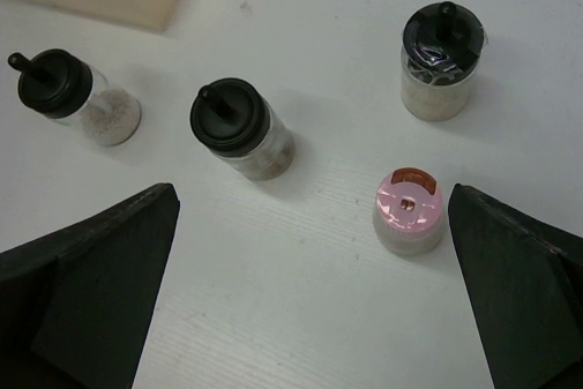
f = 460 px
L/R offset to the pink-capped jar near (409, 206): right: 6.8 centimetres
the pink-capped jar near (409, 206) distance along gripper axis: 8.4 centimetres
